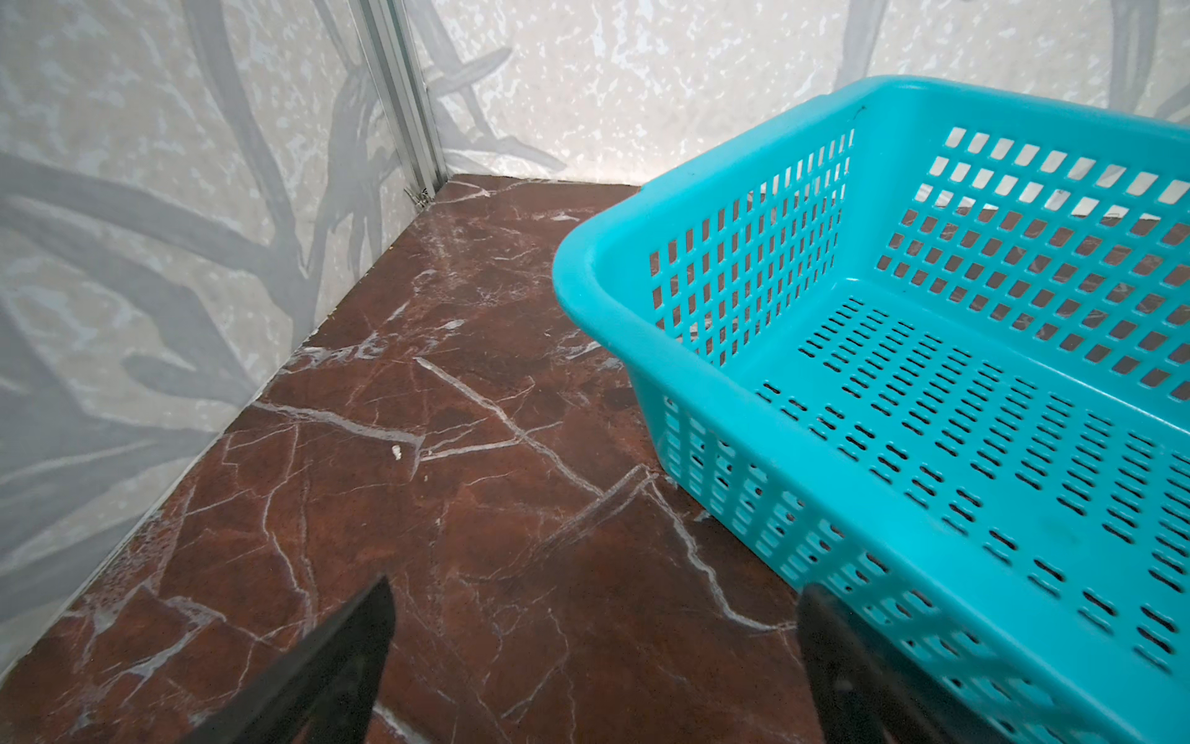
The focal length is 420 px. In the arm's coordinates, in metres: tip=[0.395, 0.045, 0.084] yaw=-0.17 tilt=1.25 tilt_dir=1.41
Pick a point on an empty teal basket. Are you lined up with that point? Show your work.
Empty teal basket: at (580, 270)
Spot straight below the gripper: (597, 686)
Offset right in the image ≈ -0.002 m
Offset up in the image ≈ 0.081 m
Image right, in the arm's axes = (cos(yaw), sin(yaw)) = (cos(-0.17), sin(-0.17)) = (0.986, -0.169)
Image up, in the arm's axes = (-sin(yaw), cos(yaw)) = (0.169, 0.986)
Move = offset right * image right + offset up * image up = -0.002 * (0.986, -0.169) + 0.081 * (0.169, 0.986) = (0.012, 0.080) m
Target = tip + move = (0.395, 0.045) + (0.012, 0.080) = (0.407, 0.125) m
Length of the move = sqrt(0.012^2 + 0.080^2) = 0.081 m
Lined up (within 0.02 m)? 0.081 >= 0.02, so no
